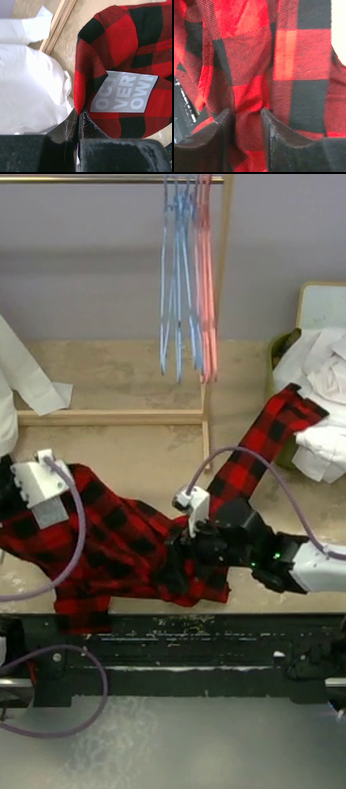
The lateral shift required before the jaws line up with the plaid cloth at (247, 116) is 0.2 cm to the right.
